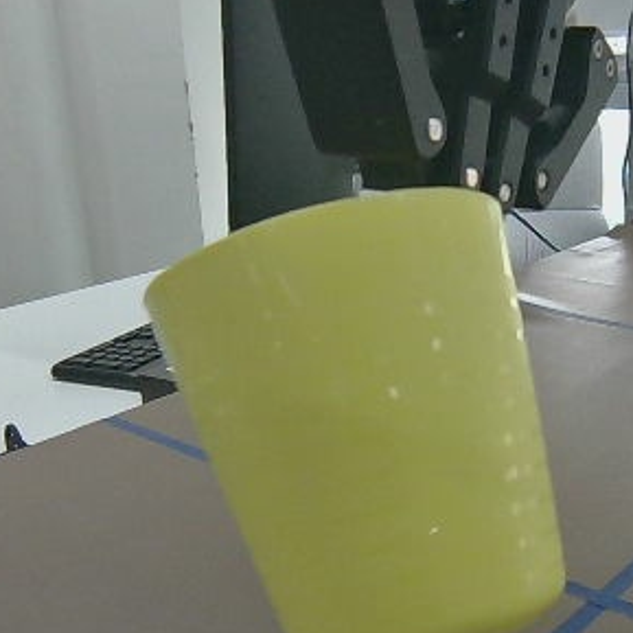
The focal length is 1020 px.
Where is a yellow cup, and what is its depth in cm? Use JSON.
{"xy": [344, 344], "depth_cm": 15.9}
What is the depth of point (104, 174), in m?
2.205
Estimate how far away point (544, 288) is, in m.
1.016
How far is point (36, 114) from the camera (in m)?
2.205
